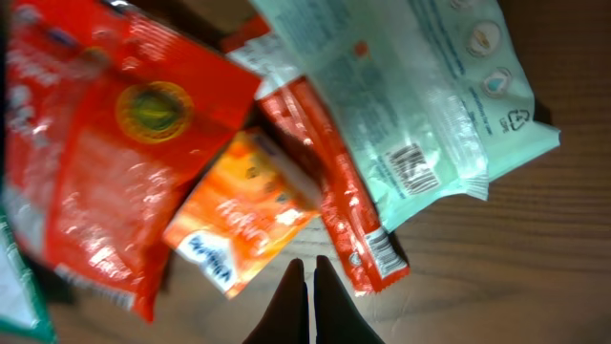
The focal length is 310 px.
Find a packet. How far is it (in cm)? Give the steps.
Location: (244, 211)
Opposite edges: (203, 179), (282, 247)
Size in the image = √((282 − 203)² + (247 − 179)²) = 104 px
Actual size ≈ 4.8 cm
Depth = focal length × actual size / size in the image = 310 × 4.8 / 104 = 14.3 cm
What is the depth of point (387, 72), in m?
0.122
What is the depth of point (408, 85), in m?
0.123
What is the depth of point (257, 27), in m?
0.138
